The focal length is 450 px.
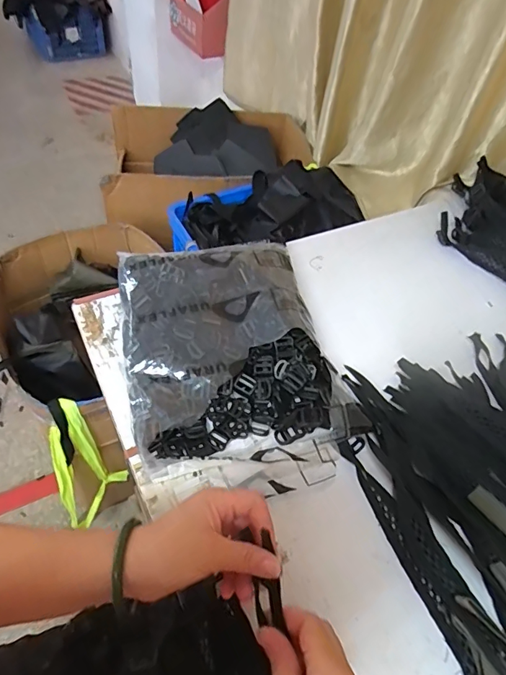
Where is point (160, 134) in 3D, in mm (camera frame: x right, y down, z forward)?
(-293, -647, 1441)

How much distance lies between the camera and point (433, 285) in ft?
2.490

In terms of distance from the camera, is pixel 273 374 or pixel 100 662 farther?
pixel 273 374

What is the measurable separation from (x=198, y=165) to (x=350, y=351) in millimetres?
1110

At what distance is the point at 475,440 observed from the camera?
51.3 centimetres

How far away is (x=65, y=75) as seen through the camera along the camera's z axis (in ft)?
8.007

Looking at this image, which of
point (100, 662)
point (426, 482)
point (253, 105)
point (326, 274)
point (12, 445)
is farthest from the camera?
point (253, 105)

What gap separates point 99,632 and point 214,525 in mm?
163

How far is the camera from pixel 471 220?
81.3cm

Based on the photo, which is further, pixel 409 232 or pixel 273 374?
pixel 409 232

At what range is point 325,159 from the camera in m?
1.275

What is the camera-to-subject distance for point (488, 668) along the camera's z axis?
397 mm

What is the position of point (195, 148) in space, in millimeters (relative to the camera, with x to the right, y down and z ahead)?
(-191, -621, 1487)

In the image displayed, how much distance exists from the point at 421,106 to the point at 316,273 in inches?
21.76

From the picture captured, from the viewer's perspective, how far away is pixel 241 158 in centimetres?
152.6

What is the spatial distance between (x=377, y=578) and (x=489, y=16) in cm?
99.9

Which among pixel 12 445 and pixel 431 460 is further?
pixel 12 445

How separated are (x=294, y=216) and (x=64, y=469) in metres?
0.736

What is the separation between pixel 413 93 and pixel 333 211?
1.027 feet

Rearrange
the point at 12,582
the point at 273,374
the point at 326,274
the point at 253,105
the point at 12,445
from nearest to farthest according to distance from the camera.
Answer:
1. the point at 12,582
2. the point at 273,374
3. the point at 326,274
4. the point at 12,445
5. the point at 253,105

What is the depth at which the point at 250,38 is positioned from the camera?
1.492 m

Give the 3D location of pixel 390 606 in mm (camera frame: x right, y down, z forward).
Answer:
(138, 269, 452)

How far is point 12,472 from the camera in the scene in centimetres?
124.1
